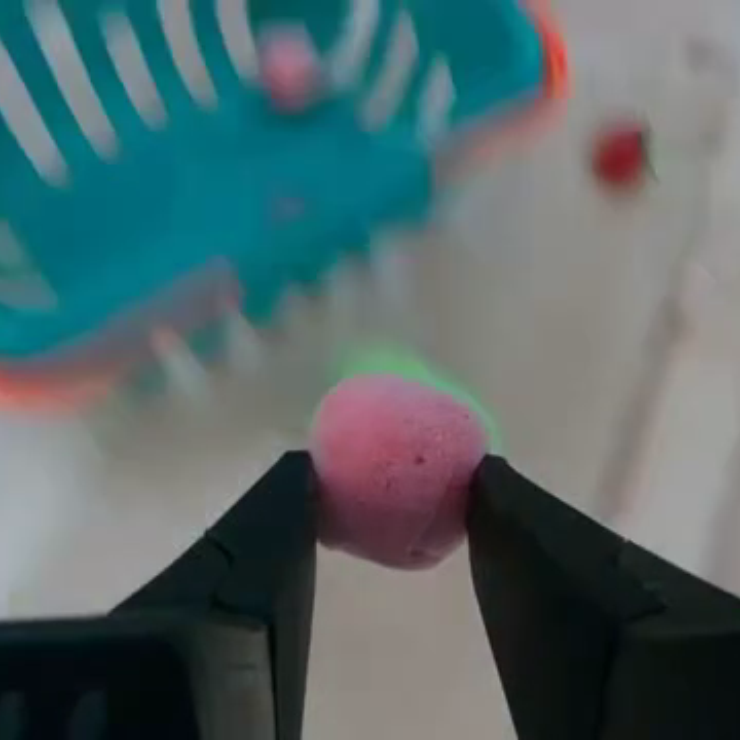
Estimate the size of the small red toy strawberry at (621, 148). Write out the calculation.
True size ≈ 3.1 cm
Endpoints: (621, 122), (621, 190)
Size in pixels = 190 - 122 = 68 px
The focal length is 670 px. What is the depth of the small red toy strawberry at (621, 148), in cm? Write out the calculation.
Distance from the camera = focal length · true size / size in pixels = 670 · 3.1 / 68 = 30.5 cm
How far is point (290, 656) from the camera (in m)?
0.072
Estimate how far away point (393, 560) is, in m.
0.105
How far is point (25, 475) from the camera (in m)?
0.250
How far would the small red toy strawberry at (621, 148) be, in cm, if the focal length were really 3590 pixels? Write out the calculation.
Distance from the camera = focal length · true size / size in pixels = 3590 · 3.1 / 68 = 163.7 cm
